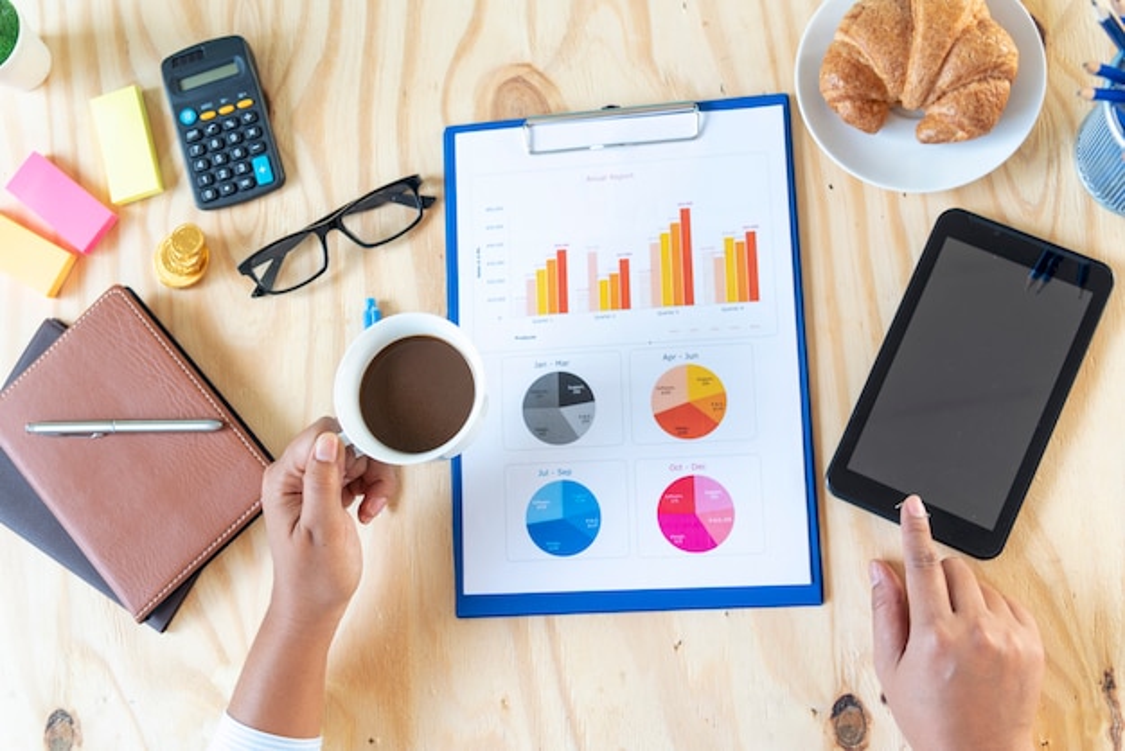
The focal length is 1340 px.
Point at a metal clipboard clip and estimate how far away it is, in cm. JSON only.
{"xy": [611, 128], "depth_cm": 84.8}
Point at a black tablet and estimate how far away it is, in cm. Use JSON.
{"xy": [969, 379], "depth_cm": 79.3}
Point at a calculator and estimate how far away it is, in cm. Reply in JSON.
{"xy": [221, 123], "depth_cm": 87.0}
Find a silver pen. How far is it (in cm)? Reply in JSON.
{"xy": [121, 426], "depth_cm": 83.4}
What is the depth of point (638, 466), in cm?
82.1
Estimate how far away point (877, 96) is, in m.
0.791
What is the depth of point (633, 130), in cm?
84.7
